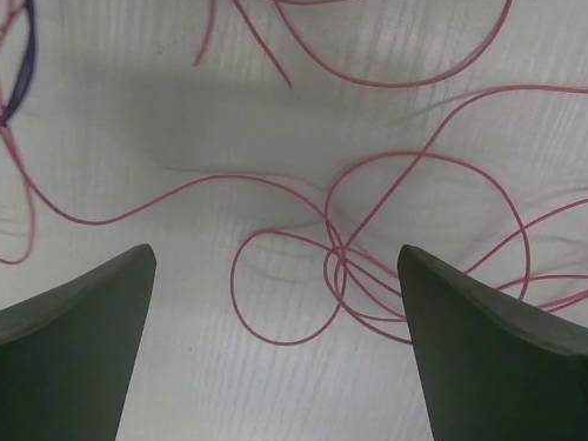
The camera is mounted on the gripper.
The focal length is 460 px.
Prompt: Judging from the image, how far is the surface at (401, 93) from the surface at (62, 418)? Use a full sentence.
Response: The distance of the surface at (401, 93) from the surface at (62, 418) is about 14.0 centimetres.

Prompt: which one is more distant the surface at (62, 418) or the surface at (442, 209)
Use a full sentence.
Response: Measured from the camera, the farther of the surface at (62, 418) and the surface at (442, 209) is the surface at (442, 209).

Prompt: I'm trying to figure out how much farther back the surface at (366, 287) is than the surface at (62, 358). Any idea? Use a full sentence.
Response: Measured from the camera, the surface at (366, 287) sits behind the surface at (62, 358) by 10.2 centimetres.

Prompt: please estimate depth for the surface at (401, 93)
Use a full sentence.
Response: The distance between the lens and the surface at (401, 93) is 16.2 centimetres.

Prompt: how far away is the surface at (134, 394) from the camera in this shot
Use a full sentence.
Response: From the look of it, the surface at (134, 394) is 21.5 centimetres from the camera.

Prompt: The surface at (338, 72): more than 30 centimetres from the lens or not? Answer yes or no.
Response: no

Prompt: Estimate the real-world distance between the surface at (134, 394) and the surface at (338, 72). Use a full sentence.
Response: The surface at (134, 394) and the surface at (338, 72) are 17.1 centimetres apart.

